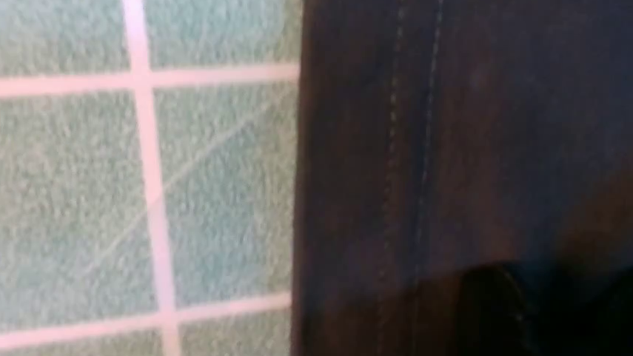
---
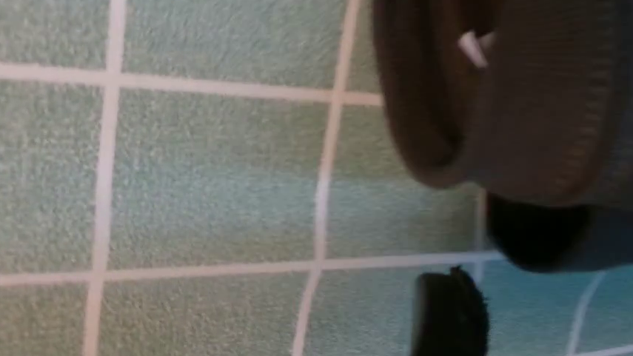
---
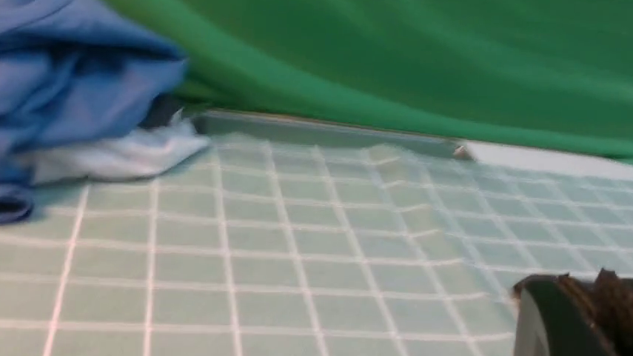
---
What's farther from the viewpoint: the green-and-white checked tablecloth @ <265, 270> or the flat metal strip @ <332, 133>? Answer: flat metal strip
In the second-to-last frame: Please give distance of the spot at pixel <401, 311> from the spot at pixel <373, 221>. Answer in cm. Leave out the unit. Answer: 3.0
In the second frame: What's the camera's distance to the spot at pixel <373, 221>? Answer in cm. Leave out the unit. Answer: 17.2
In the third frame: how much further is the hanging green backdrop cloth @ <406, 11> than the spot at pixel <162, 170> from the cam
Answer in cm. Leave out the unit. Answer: 9.2
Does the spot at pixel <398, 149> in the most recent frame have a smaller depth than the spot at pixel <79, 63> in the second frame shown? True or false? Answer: false
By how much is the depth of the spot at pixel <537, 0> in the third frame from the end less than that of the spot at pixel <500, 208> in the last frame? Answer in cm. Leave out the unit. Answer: 53.9
